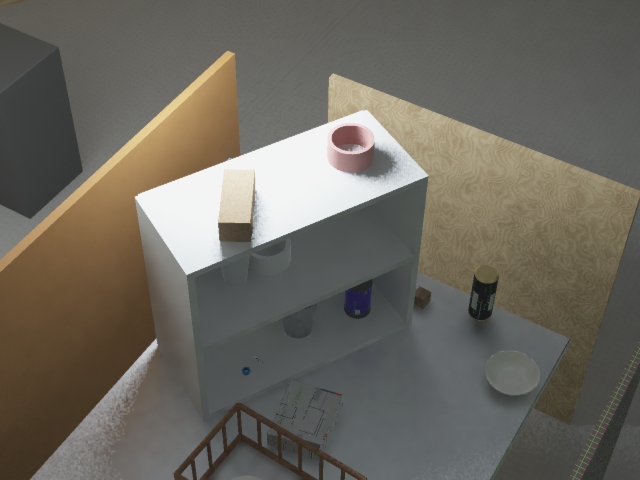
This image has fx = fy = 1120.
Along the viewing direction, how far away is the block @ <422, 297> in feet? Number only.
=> 8.2
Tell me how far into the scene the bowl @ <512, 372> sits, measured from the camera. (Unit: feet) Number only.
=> 7.8
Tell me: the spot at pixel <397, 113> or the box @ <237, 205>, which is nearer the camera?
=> box @ <237, 205>
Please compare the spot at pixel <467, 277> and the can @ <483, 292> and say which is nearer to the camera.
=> can @ <483, 292>
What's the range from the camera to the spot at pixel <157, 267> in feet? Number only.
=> 7.0
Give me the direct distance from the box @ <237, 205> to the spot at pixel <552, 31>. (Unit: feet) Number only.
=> 8.8
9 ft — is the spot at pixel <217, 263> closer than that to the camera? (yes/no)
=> Yes
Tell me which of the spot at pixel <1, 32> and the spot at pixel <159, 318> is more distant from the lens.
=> spot at pixel <1, 32>
